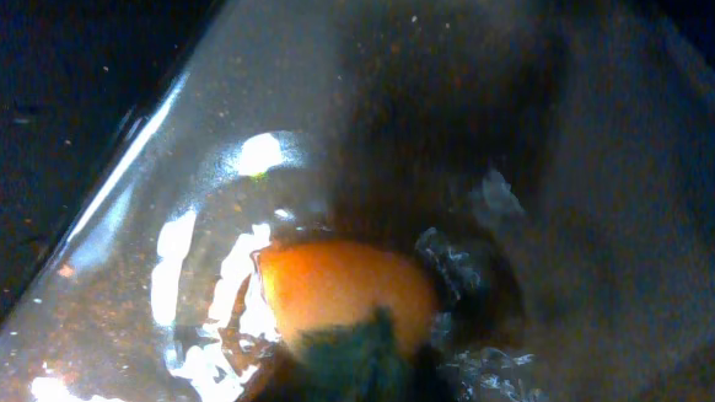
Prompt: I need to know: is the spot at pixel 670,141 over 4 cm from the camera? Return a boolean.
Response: True

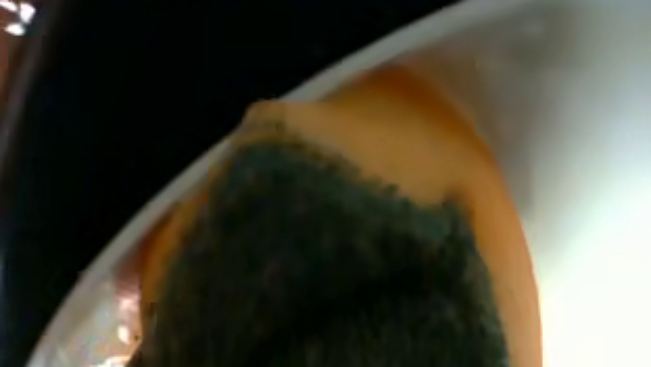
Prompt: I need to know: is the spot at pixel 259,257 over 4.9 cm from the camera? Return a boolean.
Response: True

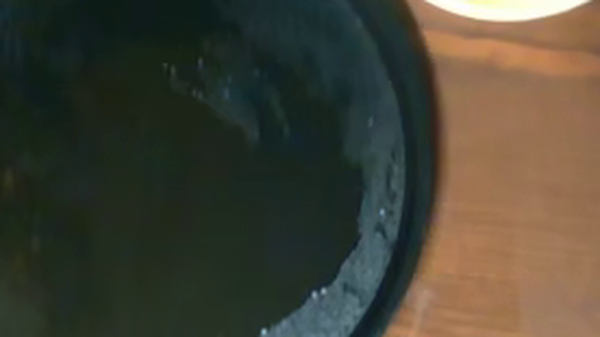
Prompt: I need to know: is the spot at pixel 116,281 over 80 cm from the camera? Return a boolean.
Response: False

